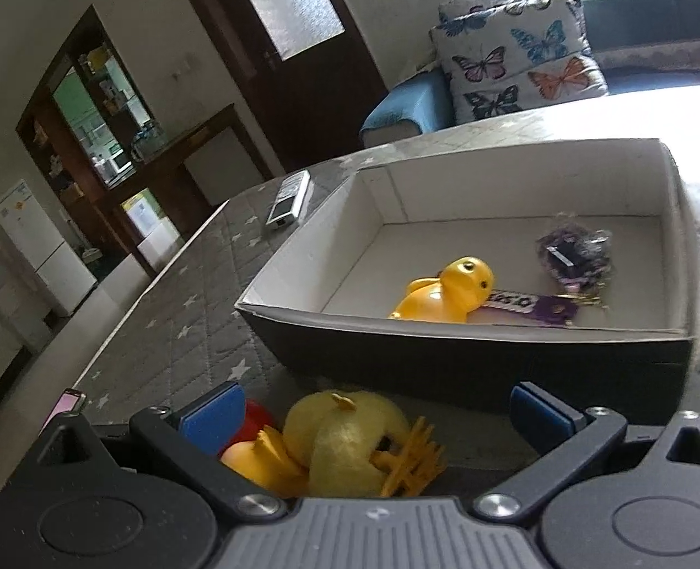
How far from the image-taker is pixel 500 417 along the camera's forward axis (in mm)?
208

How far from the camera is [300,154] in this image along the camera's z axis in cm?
259.8

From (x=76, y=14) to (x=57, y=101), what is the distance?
1522 millimetres

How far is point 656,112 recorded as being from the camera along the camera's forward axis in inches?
14.37

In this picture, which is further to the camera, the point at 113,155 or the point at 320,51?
the point at 113,155

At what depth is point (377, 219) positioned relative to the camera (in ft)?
1.35

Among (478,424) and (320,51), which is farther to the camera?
(320,51)

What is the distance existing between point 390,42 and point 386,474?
2070 mm

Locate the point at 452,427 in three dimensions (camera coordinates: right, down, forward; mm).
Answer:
(57, 81, 218)

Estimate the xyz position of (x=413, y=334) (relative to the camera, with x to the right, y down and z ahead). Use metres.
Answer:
(0.029, 0.023, 0.187)

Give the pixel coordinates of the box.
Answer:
[674, 247]

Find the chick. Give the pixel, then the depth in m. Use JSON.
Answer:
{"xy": [344, 442], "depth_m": 0.182}

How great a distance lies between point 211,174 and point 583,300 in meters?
2.94

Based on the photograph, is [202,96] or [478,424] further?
[202,96]

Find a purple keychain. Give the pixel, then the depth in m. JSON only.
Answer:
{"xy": [570, 257], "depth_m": 0.225}

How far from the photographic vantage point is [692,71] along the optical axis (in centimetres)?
107.0

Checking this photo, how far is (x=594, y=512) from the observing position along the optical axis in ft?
0.15

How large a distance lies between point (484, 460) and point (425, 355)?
67 millimetres

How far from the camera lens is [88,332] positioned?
10.800ft

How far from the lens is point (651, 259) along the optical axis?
0.23m
